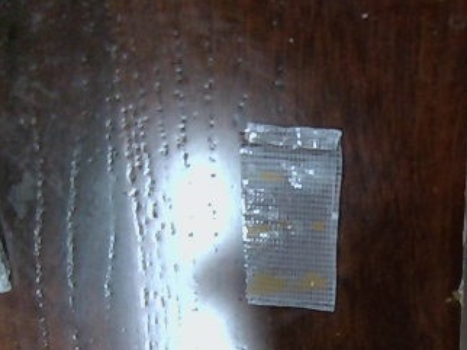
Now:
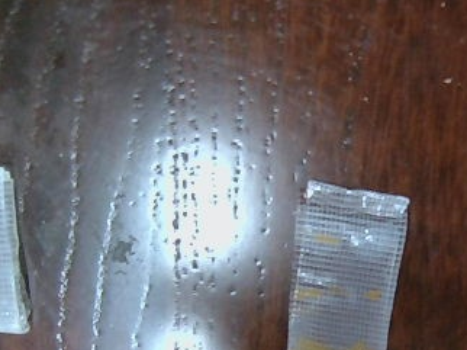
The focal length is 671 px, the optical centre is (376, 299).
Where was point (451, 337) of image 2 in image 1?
[396, 259]
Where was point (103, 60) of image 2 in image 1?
[50, 29]
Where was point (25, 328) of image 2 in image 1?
[7, 287]
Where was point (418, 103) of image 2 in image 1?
[340, 40]
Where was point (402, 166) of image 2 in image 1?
[332, 100]
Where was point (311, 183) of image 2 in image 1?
[250, 125]
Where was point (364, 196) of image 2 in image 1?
[299, 133]
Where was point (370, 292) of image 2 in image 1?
[316, 223]
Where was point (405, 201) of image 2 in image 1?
[337, 133]
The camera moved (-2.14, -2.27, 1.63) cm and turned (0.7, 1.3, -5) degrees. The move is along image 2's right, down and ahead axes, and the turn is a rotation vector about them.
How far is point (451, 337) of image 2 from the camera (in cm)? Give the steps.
In image 1: (396, 259)
Lens distortion: small
Without the rotation = (396, 259) rotated by (-0.7, -1.3, 5) degrees = (384, 268)
Shift in y = 268 - 337 = -69 px
Pixels from centre = 268 - 299 = -31 px
Depth = (focal length * move down - pixels from centre * move ahead) / shift = (671 * (-2.27) - (-31) * 1.63) / (-69) = (-1523.17 - (-50.53)) / (-69) = -1472.64 / (-69) = 21.3 cm
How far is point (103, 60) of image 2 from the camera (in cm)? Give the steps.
In image 1: (50, 29)
Lens distortion: small
Without the rotation = (50, 29) rotated by (-0.7, -1.3, 5) degrees = (57, 7)
Shift in y = 7 - 60 = -53 px
Pixels from centre = 7 - 299 = -292 px
Depth = (focal length * move down - pixels from centre * move ahead) / shift = (671 * (-2.27) - (-292) * 1.63) / (-53) = (-1523.17 - (-475.96)) / (-53) = -1047.21 / (-53) = 19.8 cm
